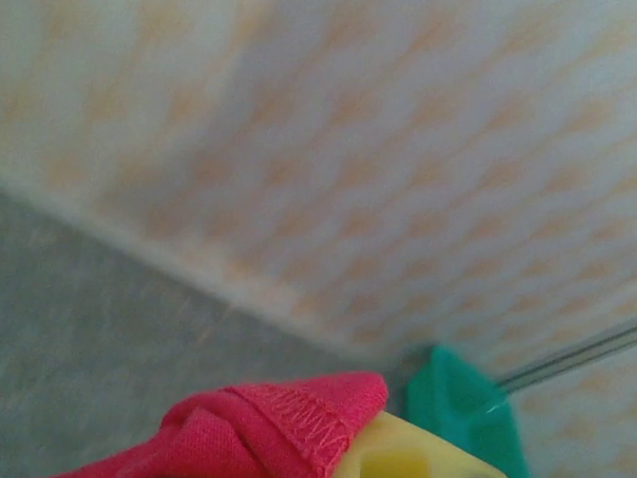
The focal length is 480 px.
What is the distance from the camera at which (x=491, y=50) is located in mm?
508

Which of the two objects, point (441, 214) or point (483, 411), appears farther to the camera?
point (483, 411)

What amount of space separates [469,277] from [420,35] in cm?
41.7

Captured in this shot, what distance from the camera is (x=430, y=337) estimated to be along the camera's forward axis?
89.7cm

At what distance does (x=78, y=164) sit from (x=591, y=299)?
0.834m

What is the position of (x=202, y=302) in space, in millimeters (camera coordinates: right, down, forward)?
(-170, 93, 699)

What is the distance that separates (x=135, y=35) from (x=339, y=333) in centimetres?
58.6

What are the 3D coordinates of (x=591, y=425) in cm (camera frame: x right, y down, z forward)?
(49.9, 34.0, 86.2)

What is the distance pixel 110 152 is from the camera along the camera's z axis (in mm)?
587

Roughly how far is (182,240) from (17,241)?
0.694ft

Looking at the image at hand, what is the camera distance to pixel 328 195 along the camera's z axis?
0.646 metres

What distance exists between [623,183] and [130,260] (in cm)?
67.4

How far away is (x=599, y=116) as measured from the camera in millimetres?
567

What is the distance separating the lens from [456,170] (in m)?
0.621

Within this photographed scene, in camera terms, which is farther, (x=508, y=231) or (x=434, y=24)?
(x=508, y=231)

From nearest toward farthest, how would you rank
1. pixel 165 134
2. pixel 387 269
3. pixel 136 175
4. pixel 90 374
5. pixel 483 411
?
pixel 90 374 < pixel 165 134 < pixel 136 175 < pixel 387 269 < pixel 483 411

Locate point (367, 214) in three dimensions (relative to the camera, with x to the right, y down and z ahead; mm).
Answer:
(69, -34, 672)

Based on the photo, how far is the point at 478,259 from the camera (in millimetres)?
746

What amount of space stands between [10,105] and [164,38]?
8.03 inches

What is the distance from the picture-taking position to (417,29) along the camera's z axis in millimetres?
491

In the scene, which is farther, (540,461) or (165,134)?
(540,461)

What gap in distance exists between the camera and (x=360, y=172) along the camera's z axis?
0.619 m

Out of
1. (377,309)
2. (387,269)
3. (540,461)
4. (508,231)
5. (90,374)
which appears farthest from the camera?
(540,461)
